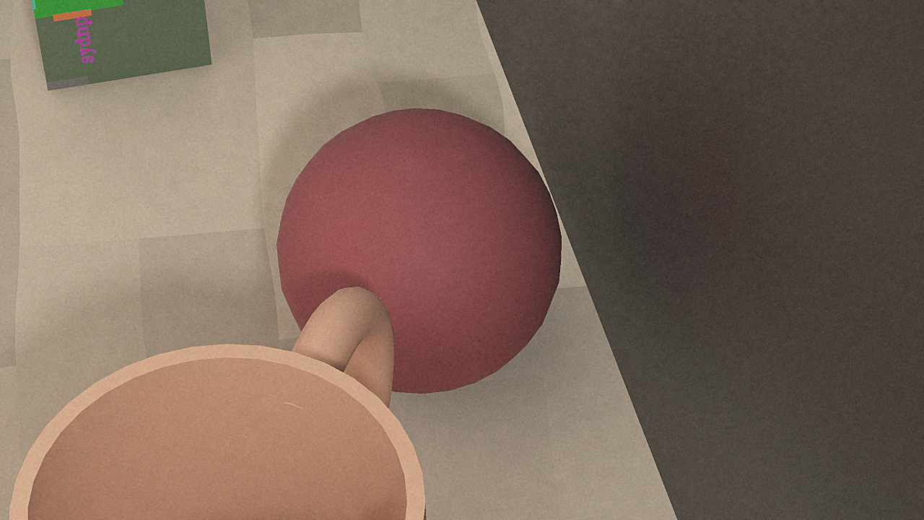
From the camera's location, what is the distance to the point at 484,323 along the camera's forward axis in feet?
1.843

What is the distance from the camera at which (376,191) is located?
55.8 centimetres

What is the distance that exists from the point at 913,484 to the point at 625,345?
17.7cm

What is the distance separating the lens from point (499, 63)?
0.657m

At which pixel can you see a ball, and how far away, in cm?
(426, 241), 55.5 cm

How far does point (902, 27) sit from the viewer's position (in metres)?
0.377

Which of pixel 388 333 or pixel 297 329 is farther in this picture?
pixel 297 329

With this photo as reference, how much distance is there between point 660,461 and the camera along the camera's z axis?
0.578 metres

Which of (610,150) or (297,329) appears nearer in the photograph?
(610,150)

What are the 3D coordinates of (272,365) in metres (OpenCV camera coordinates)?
(-0.033, 0.018, 0.503)

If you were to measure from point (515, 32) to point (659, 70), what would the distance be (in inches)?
4.89

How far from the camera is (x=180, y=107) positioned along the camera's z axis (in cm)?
65.0

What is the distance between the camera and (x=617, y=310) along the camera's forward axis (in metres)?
0.588

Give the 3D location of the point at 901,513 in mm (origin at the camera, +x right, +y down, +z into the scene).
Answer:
(64, 37, 422)

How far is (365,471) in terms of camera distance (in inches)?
20.10

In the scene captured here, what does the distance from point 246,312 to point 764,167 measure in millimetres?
181

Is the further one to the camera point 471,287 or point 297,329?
point 297,329

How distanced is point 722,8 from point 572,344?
0.154m
